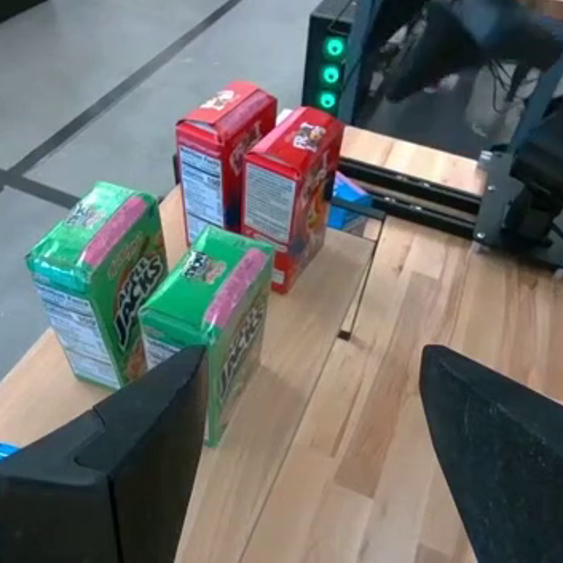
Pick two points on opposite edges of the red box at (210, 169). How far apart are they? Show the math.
True size ≈ 13.0 cm
Opposite edges: (188, 239), (239, 82)
Apparent size = sqrt((239 - 188)^2 + (239 - 82)^2) = 165 px
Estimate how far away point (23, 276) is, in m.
1.71
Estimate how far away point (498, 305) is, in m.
0.61
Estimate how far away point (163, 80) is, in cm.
264.7
